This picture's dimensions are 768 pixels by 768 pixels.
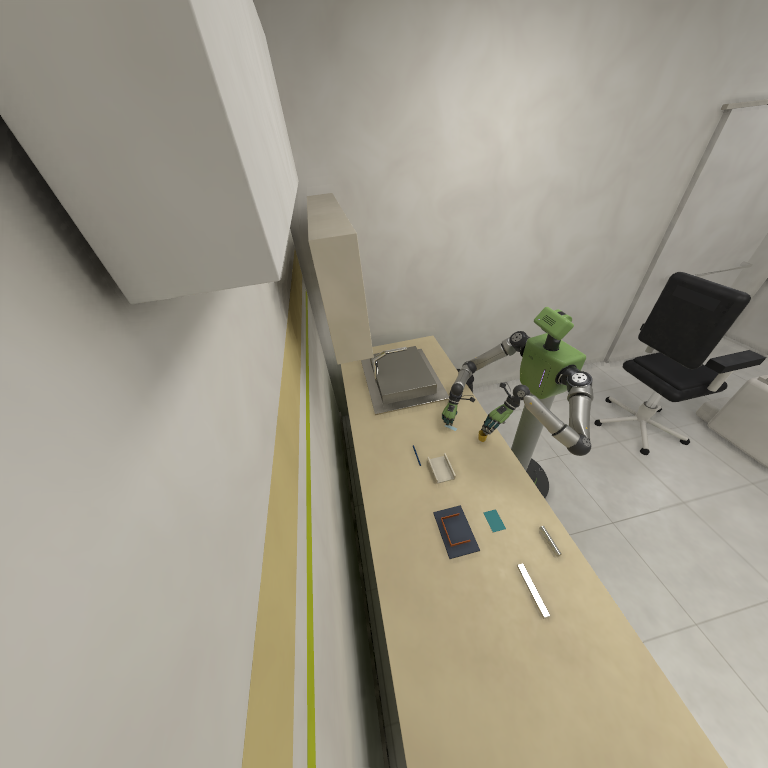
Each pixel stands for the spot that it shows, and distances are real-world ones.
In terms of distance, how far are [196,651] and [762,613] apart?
2.939 m

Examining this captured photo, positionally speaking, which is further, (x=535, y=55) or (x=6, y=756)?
(x=535, y=55)

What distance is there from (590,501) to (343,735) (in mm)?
2258

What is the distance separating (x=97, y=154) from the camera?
210 mm

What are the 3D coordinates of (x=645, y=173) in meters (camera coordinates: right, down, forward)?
(2.021, -1.627, 2.258)

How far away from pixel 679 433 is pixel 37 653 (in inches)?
145.65

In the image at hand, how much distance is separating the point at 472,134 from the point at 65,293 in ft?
7.868

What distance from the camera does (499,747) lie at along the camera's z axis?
858 millimetres

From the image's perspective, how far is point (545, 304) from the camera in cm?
282.8

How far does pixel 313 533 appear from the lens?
0.894 metres

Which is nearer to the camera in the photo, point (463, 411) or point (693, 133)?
point (463, 411)

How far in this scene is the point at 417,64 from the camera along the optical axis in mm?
1633

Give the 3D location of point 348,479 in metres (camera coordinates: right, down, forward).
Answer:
(-0.304, 0.817, 2.500)

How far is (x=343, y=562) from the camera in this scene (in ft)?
4.457

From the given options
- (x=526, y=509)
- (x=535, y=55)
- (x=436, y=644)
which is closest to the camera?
(x=436, y=644)

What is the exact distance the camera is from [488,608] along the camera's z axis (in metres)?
1.107

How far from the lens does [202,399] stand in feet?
1.340

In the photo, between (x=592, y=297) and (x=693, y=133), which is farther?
(x=592, y=297)

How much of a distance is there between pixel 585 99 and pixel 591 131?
0.200m

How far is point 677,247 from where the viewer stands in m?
2.677

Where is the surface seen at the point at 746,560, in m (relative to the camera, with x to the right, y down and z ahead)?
(2.334, 1.137, 1.881)

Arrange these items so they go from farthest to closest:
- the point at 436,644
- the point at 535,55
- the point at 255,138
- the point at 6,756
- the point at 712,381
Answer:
1. the point at 712,381
2. the point at 535,55
3. the point at 436,644
4. the point at 255,138
5. the point at 6,756

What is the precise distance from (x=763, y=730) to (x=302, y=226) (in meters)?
3.635
